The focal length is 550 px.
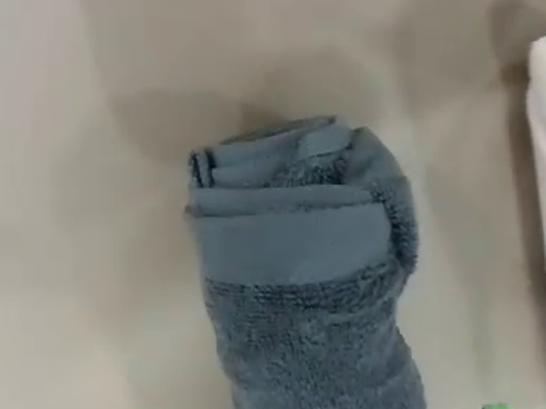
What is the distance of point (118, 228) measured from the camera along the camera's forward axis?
0.223 meters

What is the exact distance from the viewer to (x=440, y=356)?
265mm

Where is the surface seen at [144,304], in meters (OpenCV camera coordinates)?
(-0.056, 0.042, 0.231)

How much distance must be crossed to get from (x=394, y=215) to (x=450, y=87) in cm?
9.9

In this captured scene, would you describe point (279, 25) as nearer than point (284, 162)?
No

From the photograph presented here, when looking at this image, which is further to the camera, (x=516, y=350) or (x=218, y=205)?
(x=516, y=350)

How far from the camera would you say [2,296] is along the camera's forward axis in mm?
218

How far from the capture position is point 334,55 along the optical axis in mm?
227

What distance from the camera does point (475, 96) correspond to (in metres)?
0.242

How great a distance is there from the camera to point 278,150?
177mm

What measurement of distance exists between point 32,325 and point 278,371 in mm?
117

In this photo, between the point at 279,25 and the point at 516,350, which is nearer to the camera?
the point at 279,25

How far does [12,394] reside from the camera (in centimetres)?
22.6

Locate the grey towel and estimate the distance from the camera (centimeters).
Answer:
(311, 383), 17.6 centimeters

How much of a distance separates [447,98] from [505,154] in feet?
0.138

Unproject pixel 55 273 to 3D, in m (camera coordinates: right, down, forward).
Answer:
(-0.092, 0.027, 0.221)

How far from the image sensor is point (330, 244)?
0.162 meters

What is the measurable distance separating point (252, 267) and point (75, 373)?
4.65 inches
